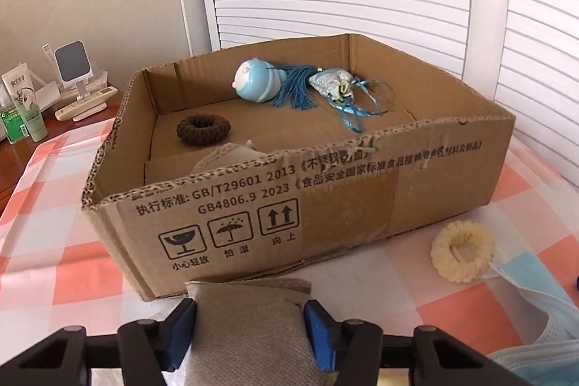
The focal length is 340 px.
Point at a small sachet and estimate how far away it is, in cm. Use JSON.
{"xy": [329, 85], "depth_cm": 30.1}
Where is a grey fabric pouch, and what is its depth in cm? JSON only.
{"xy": [251, 352], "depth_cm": 11.7}
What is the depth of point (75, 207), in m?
0.260
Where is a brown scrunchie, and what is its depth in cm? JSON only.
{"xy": [204, 129], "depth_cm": 26.5}
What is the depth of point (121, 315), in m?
0.178
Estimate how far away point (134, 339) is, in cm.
8.4
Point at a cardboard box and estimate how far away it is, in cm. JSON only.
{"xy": [300, 213], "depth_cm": 15.6}
